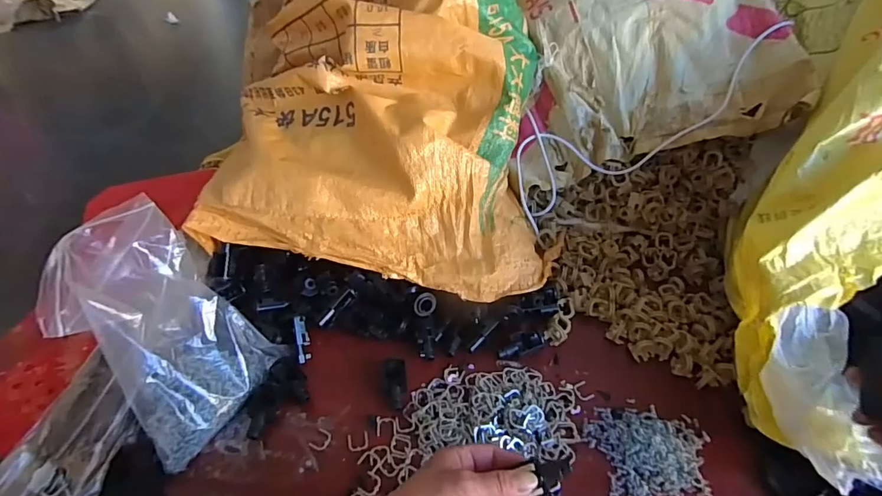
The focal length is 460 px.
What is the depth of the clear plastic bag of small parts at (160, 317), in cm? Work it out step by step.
Edges: (62, 237), (229, 420)
Actual size: about 23.7 cm
Size in pixels = sqrt((229 - 62)^2 + (420 - 237)^2) = 248 px
Depth = focal length * actual size / size in pixels = 460 * 23.7 / 248 = 44.0 cm
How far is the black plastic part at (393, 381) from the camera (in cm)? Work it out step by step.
Edges: (393, 358), (395, 410)
Actual size: about 5.4 cm
Size in pixels = sqrt((395 - 393)^2 + (410 - 358)^2) = 52 px
Depth = focal length * actual size / size in pixels = 460 * 5.4 / 52 = 47.8 cm
